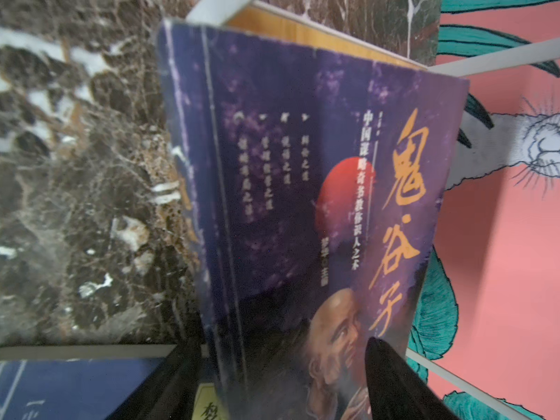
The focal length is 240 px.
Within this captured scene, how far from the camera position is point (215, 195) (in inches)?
2.60

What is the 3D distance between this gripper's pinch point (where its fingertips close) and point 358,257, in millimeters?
55

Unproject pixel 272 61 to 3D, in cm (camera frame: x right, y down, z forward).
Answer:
(-0.2, -3.8, 6.6)

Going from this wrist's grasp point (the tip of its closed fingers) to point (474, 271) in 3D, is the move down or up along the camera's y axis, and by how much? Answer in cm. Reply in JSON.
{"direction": "down", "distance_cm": 3.1}

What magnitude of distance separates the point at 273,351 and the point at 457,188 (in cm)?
35.9

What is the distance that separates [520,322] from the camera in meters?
0.316

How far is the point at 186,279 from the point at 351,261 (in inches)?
3.55

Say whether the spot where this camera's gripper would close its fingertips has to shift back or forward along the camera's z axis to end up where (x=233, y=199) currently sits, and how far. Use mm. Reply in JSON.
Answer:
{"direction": "back", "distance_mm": 23}

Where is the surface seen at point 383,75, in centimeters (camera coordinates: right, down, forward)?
(4.0, -4.9, 9.3)

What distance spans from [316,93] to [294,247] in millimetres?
50

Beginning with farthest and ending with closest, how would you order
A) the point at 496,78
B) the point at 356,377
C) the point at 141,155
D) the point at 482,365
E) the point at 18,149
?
the point at 482,365 → the point at 496,78 → the point at 356,377 → the point at 141,155 → the point at 18,149

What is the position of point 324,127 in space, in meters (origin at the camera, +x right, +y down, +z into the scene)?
(0.016, -0.027, 0.083)

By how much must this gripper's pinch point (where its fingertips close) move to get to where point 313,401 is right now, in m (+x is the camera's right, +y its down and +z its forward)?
(0.018, 0.043, 0.030)

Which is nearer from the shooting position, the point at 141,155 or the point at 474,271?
the point at 141,155

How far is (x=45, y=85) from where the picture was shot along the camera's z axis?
8.7 cm

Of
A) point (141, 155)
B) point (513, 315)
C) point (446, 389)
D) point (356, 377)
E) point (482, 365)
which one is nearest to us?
point (141, 155)

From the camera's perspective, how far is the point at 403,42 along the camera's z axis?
24.9 cm

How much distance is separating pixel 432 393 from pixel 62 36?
0.161 meters

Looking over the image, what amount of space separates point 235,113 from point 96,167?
0.074 m

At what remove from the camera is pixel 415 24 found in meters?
0.261

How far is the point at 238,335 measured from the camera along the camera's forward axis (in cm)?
8.3

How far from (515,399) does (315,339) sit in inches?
17.88

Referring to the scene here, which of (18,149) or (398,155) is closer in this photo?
(18,149)

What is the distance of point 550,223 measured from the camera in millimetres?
276

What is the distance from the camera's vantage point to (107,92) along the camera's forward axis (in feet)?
0.325

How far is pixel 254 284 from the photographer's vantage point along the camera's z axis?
0.267 feet

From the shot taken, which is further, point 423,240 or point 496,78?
point 496,78
